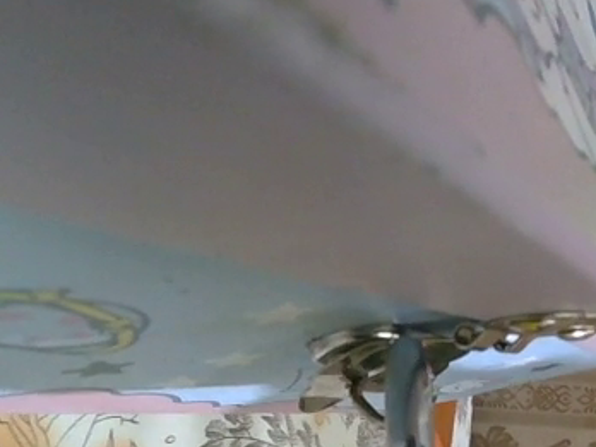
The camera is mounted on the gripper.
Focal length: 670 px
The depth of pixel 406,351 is 8 cm.
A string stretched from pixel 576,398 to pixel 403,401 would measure 72 cm.
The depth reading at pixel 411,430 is 7 cm.
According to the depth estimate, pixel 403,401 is 7 cm from the camera.
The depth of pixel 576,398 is 71 cm.
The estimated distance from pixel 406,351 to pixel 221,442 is 16 cm.
